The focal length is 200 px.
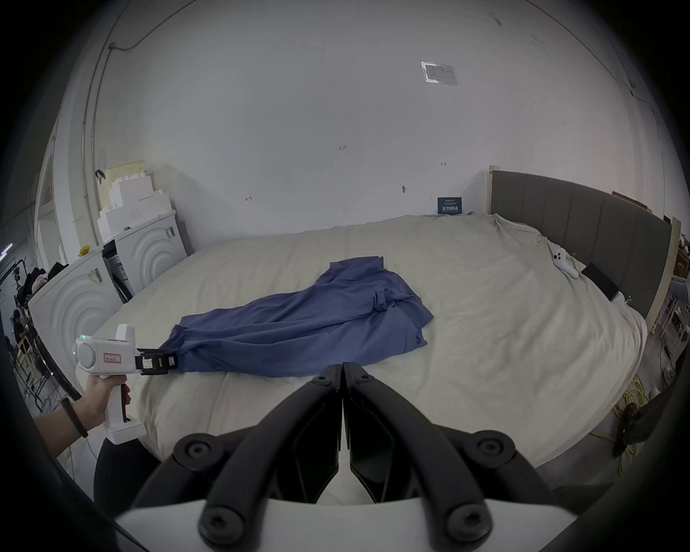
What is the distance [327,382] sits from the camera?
83mm

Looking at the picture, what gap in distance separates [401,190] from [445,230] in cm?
45.0

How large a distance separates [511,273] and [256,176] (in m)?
1.385

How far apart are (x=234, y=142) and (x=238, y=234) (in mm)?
635

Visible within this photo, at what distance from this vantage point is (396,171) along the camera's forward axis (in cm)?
109.8

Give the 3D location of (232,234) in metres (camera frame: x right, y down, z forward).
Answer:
(-0.805, -0.299, 1.298)

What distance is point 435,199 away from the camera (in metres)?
1.160

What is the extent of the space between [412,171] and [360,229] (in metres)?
0.511

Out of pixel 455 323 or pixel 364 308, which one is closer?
pixel 455 323

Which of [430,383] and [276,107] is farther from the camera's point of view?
[276,107]

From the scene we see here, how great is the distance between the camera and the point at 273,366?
0.327 meters

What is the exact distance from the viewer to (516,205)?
2.574ft

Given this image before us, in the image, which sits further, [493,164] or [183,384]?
[493,164]

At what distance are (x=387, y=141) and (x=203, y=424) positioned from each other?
1391 mm

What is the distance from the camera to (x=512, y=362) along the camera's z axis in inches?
10.18

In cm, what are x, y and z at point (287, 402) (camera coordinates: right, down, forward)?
(-2.2, 4.8, 6.7)

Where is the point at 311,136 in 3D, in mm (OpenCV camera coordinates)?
(-201, -820, 1012)

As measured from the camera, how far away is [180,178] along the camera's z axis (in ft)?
3.567

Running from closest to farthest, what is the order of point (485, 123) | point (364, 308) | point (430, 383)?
point (430, 383), point (364, 308), point (485, 123)

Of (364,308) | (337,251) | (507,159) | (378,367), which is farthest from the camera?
(507,159)

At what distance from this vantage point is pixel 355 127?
983mm

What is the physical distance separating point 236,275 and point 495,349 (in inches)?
32.04

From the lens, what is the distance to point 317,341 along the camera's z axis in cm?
36.4
